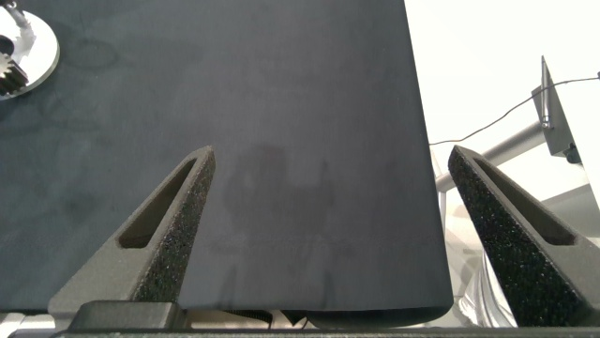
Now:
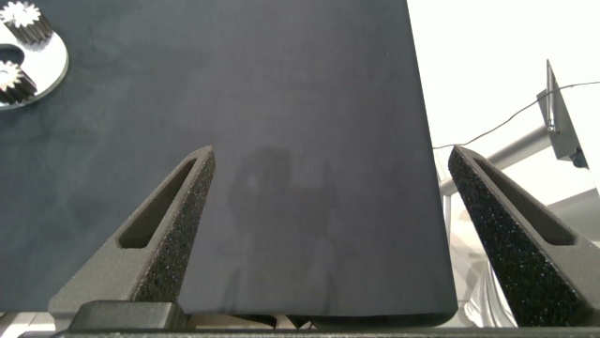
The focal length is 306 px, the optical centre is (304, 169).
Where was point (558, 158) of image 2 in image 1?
[552, 154]
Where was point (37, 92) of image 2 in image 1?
[28, 83]
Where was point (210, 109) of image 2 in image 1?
[205, 103]
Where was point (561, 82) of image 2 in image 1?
[555, 78]
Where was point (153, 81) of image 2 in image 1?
[147, 74]
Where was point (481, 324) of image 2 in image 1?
[475, 319]
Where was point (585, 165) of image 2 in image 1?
[578, 161]
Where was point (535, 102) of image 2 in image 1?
[530, 98]
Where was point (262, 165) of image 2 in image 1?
[258, 160]
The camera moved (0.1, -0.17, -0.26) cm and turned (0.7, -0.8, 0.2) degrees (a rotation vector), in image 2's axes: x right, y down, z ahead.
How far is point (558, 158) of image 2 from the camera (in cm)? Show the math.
Match in image 1: (552, 154)
Lens distortion: small
Without the rotation = (552, 154) rotated by (-0.7, 0.8, -0.2) degrees = (559, 157)
Disparity in x = 559 - 558 = 1 px, too small to triangulate
Depth by eye ≈ 63.2 cm
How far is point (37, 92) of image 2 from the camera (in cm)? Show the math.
Match in image 1: (28, 83)
Lens distortion: small
Without the rotation = (28, 83) rotated by (-0.7, 0.8, -0.2) degrees = (36, 89)
Disparity in y = 89 - 92 = -3 px, too small to triangulate
Depth by eye ≈ 36.6 cm
